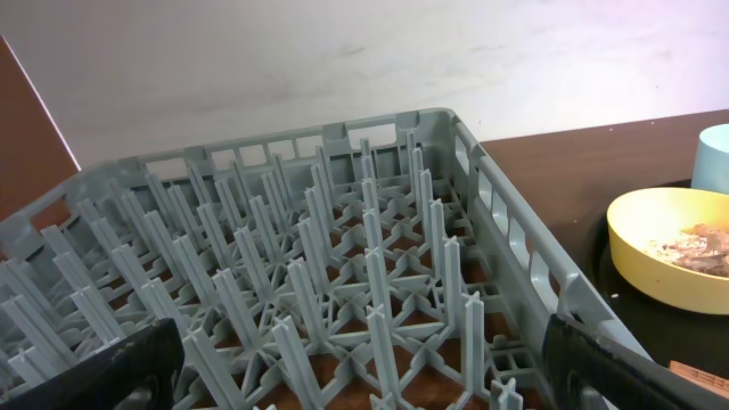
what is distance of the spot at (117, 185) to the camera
roughly 50.0 cm
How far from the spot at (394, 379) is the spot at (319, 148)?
roughly 30.9 cm
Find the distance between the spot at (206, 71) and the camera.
roughly 56.0 cm
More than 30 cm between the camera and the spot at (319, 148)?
yes
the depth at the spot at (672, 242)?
roughly 31.4 cm
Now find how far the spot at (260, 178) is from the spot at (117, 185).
roughly 19.5 cm
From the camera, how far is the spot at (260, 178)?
roughly 50.4 cm
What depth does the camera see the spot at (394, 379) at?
roughly 22.9 cm
